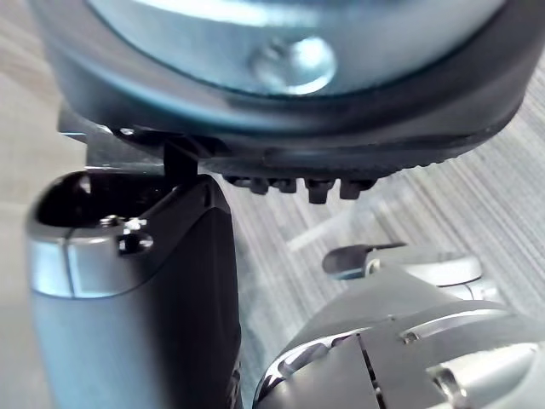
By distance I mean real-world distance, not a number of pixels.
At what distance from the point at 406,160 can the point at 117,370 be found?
7.7 centimetres

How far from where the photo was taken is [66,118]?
0.059m

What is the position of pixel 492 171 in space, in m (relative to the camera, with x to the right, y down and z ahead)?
(0.434, -0.074, 0.516)

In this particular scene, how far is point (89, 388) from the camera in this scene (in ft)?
0.140

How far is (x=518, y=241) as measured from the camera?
1.571 feet

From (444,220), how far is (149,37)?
605 mm

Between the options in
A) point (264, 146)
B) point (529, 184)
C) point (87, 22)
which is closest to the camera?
point (87, 22)

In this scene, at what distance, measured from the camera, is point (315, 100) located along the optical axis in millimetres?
52

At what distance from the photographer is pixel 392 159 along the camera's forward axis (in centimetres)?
6.8

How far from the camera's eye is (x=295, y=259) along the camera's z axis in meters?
0.621

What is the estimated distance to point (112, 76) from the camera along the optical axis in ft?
0.150

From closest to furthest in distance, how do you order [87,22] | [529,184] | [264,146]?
[87,22] < [264,146] < [529,184]

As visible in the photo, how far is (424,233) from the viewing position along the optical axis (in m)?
0.529

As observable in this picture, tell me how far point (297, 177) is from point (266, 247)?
0.589m

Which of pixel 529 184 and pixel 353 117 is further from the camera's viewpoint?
pixel 529 184

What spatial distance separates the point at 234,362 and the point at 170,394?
2.7 cm

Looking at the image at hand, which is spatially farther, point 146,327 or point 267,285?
point 267,285

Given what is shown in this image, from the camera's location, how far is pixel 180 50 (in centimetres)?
4.5

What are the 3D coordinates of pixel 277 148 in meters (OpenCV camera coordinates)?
(0.000, -0.014, 0.062)

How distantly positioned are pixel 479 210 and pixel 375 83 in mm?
596

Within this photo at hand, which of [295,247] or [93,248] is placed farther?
[295,247]

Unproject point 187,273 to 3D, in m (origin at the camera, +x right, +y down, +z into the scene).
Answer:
(-0.019, 0.014, 0.054)

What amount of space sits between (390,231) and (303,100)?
0.558m
